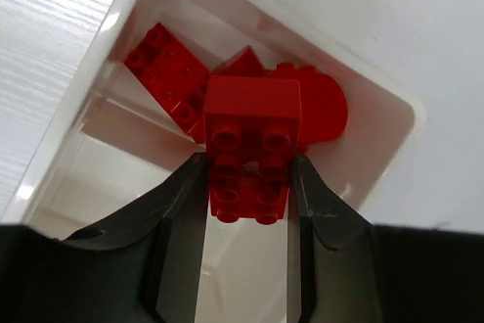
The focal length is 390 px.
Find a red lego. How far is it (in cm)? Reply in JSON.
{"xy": [169, 70], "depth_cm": 20.3}
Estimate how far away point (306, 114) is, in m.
0.208
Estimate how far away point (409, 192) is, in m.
0.308
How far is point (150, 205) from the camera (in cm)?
9.1
